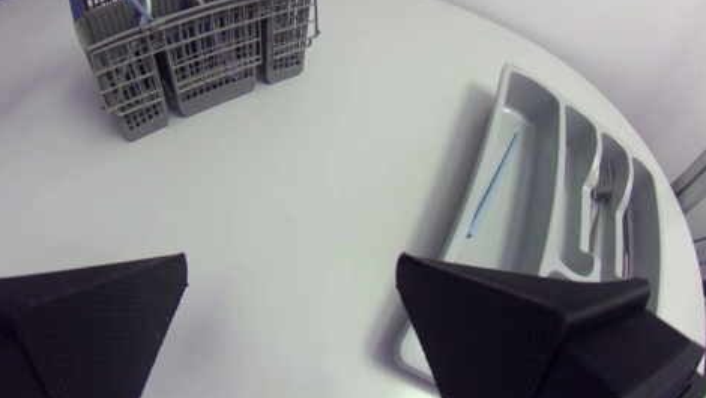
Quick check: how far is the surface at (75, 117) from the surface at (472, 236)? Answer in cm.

43.1 centimetres

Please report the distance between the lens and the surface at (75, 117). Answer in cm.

27.9 centimetres

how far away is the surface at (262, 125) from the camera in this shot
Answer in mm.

320 millimetres

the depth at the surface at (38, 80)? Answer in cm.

29.4 centimetres

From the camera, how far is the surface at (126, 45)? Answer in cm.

19.9 centimetres

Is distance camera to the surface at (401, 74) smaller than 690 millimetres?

Yes

